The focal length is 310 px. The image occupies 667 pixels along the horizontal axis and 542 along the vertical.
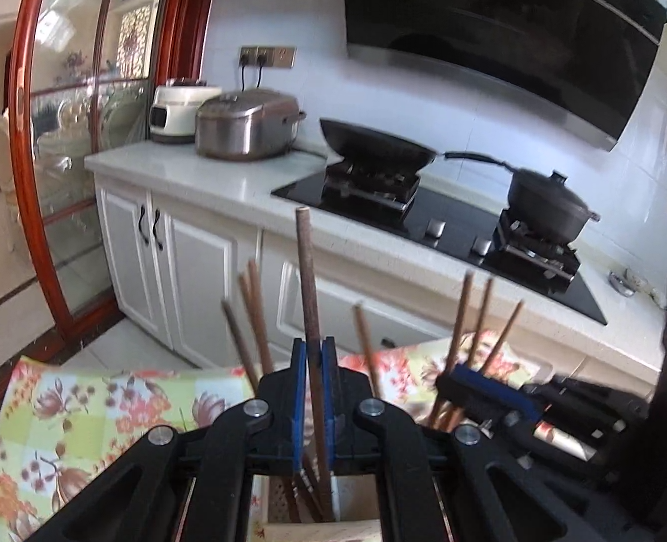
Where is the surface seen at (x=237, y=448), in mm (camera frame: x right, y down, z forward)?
(-22, 42, 61)

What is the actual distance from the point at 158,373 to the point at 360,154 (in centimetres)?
59.4

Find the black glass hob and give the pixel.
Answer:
(436, 224)

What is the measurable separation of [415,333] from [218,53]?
132.6 centimetres

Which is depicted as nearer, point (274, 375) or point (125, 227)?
point (274, 375)

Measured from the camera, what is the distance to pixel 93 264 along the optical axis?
3.624 feet

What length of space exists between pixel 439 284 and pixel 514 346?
0.689ft

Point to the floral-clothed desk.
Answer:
(81, 424)

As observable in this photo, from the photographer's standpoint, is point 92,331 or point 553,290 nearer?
point 553,290

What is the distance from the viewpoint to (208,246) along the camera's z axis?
0.713 m

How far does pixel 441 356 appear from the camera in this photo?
1.484ft

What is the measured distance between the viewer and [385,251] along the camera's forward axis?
1.692ft

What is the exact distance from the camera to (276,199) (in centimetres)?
62.3

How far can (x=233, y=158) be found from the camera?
2.701 feet

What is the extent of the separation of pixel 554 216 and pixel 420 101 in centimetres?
58.0

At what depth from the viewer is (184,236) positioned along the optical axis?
0.733 metres

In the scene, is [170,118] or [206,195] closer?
[206,195]

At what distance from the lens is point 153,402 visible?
29.0 centimetres

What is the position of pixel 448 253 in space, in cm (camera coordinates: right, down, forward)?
(21.7, -3.2, 55.2)
